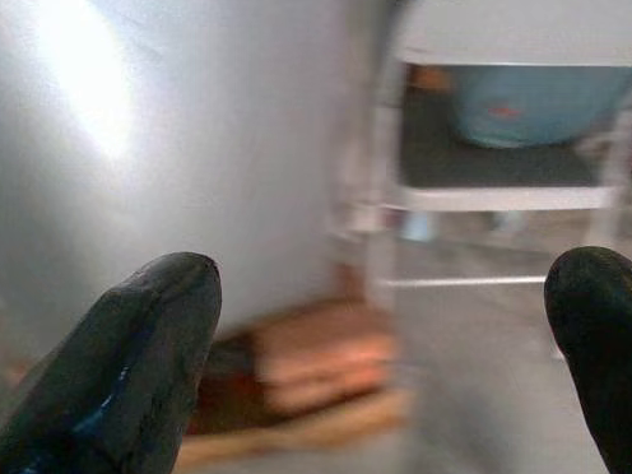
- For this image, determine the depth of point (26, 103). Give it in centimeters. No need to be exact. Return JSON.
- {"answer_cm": 53}
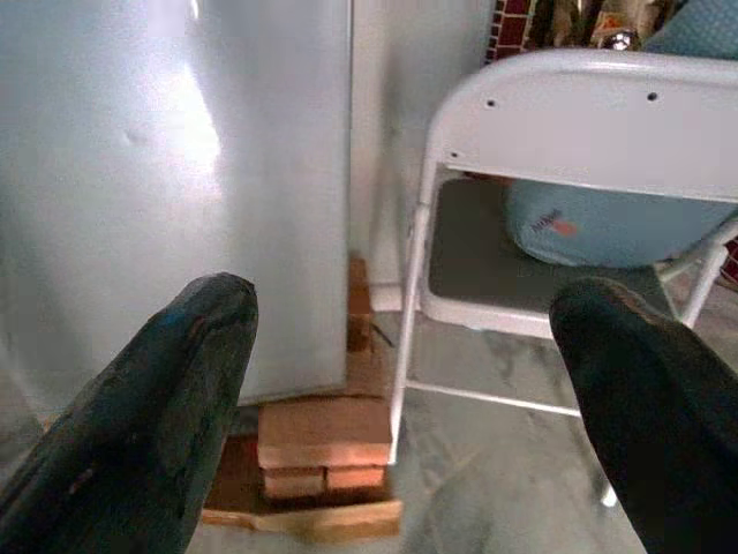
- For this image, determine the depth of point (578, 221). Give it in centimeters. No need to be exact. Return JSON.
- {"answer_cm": 63}
